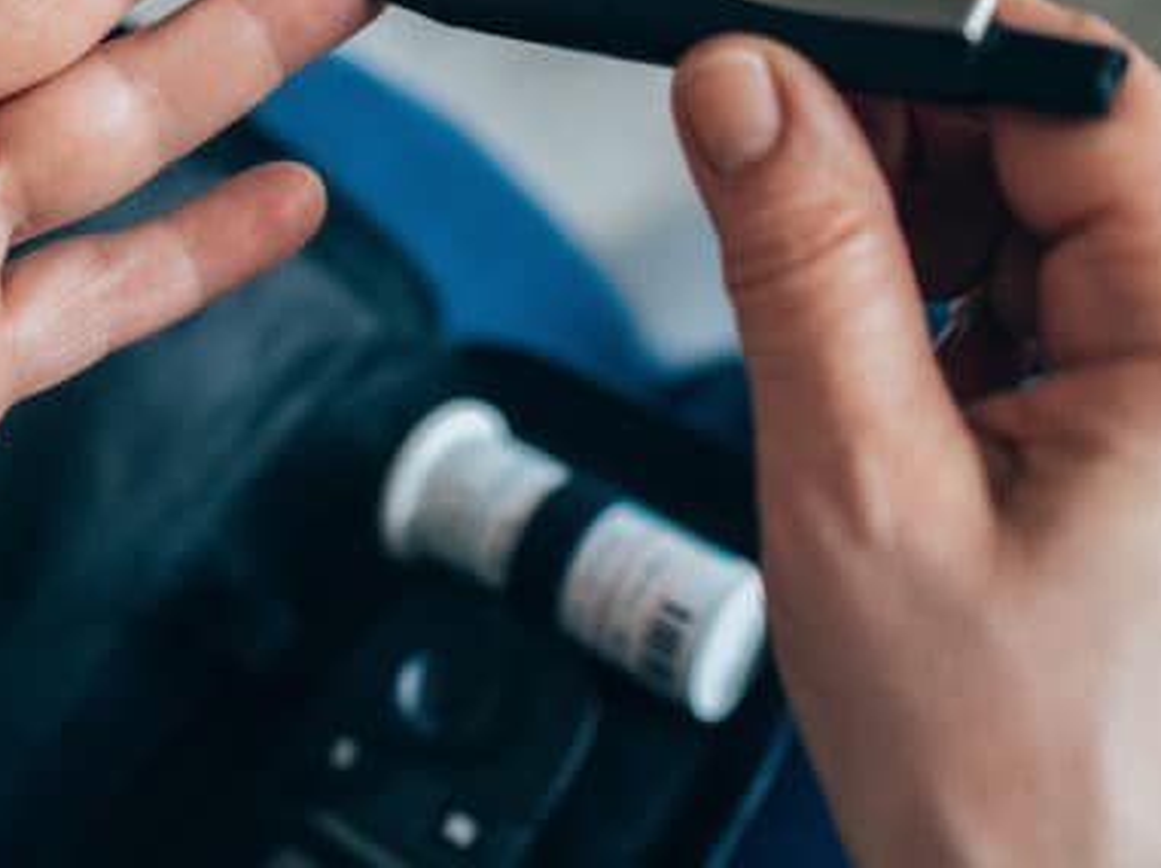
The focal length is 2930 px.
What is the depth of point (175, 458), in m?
0.482
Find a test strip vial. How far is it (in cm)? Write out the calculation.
Location: (577, 555)
Edge pixels: (400, 449), (754, 662)
Apparent span = sqrt((754 - 400)^2 + (662 - 449)^2) = 413 px
Actual span: about 6.3 cm
Distance from the camera = focal length * actual span / apparent span = 2930 * 6.3 / 413 = 44.7 cm
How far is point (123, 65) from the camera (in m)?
0.415
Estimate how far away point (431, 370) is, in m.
0.491
